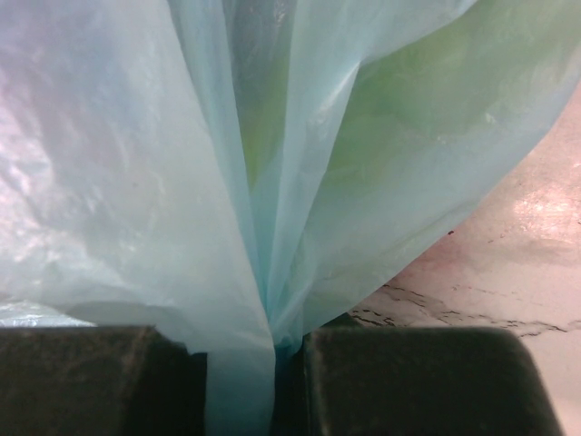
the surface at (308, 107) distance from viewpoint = 11 cm.
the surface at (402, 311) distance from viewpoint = 14 cm.
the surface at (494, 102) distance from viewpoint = 10 cm.
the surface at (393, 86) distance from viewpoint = 10 cm.
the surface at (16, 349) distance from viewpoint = 3 cm.
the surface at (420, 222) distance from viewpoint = 11 cm.
